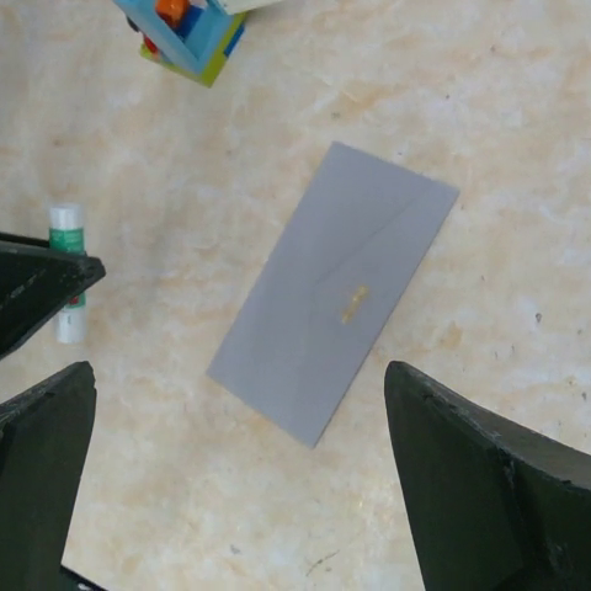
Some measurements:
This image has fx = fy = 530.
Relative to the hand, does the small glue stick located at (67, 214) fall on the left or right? Left
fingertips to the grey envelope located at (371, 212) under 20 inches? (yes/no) Yes
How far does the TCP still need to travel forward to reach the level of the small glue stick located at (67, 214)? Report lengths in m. Approximately 0.146 metres
